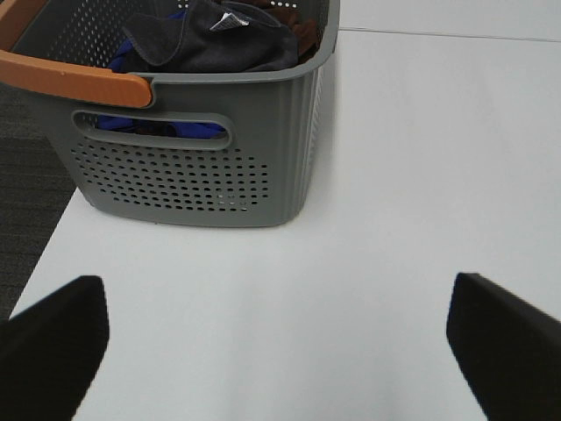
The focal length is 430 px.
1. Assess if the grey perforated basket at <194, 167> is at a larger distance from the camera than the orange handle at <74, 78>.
yes
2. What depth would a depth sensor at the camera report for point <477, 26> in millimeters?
703mm
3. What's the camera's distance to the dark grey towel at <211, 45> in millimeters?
441mm
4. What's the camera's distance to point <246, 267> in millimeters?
416mm
